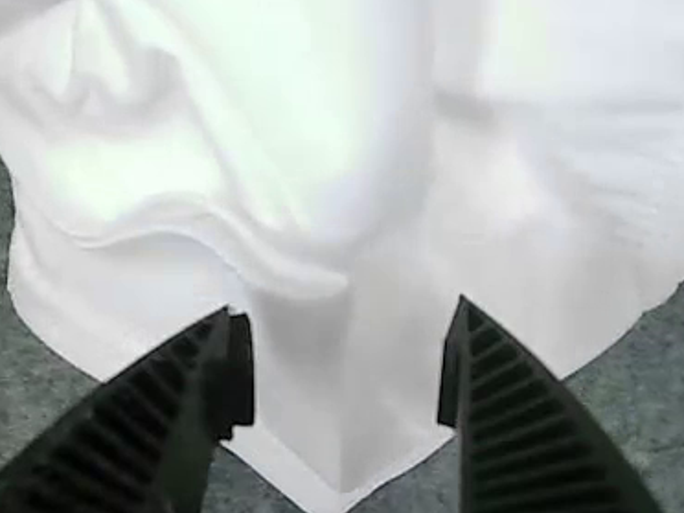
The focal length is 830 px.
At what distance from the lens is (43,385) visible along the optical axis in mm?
205

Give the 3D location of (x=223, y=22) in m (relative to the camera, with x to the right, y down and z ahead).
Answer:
(-0.018, -0.036, 0.127)

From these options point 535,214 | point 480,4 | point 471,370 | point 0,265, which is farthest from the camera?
point 0,265

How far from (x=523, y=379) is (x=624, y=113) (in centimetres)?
5.5

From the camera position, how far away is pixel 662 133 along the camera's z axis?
0.145 meters

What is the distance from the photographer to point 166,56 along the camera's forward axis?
0.132 meters

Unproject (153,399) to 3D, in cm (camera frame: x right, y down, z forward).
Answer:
(-2.5, 1.9, 11.0)

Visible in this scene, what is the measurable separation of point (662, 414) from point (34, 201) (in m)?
0.153

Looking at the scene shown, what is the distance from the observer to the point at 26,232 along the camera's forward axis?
17.3cm

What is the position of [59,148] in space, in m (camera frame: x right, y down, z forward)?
(-0.053, -0.020, 0.152)

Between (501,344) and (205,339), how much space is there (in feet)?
0.142

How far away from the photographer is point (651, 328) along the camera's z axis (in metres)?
0.196

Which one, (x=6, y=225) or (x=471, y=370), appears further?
(x=6, y=225)

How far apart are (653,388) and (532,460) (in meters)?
0.117

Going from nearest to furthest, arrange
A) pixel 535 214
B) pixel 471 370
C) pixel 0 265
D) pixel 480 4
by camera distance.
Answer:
pixel 471 370
pixel 480 4
pixel 535 214
pixel 0 265

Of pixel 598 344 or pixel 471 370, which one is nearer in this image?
pixel 471 370

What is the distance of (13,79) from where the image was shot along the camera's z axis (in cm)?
14.8

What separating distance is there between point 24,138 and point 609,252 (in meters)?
0.114

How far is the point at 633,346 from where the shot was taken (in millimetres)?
198

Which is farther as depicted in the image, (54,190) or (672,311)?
(672,311)

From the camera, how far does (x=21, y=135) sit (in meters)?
0.154

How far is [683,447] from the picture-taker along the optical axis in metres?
0.213
